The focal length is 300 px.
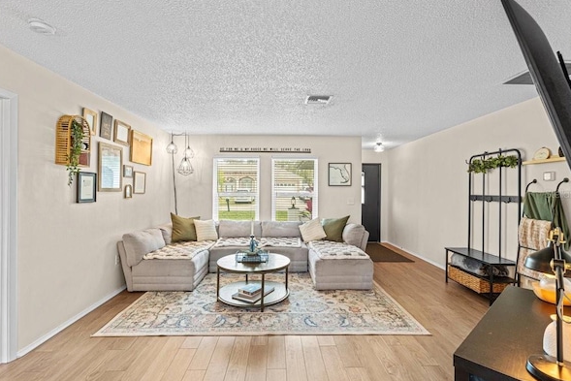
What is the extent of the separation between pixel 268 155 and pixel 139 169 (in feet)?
7.90

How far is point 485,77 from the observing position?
2.86 metres

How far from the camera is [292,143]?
602 cm

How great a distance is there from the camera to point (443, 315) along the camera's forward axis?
10.9 ft

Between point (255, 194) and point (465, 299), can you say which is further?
point (255, 194)

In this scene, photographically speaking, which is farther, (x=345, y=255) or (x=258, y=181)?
(x=258, y=181)

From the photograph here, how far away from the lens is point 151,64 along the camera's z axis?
2.63 m

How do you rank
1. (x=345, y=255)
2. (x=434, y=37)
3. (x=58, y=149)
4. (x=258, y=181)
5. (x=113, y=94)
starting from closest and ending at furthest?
(x=434, y=37), (x=58, y=149), (x=113, y=94), (x=345, y=255), (x=258, y=181)

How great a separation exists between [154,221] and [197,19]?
13.2ft

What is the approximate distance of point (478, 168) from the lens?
426 centimetres

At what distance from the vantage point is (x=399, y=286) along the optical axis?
4295 millimetres

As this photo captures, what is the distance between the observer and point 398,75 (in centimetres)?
283

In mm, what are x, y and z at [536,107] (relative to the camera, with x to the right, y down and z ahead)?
(2912, -965, 3463)

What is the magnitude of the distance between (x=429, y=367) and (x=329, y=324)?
39.3 inches

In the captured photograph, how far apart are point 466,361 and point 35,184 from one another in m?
3.36

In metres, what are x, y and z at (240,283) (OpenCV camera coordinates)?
(-0.64, 1.33, 4.20)

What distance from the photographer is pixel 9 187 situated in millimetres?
2417

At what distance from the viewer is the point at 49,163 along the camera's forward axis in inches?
111

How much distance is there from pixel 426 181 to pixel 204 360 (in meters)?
5.18

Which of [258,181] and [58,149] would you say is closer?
[58,149]

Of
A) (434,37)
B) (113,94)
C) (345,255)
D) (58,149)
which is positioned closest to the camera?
(434,37)

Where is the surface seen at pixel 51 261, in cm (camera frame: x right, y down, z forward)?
(-224, 68, 283)

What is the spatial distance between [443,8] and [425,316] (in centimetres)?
297
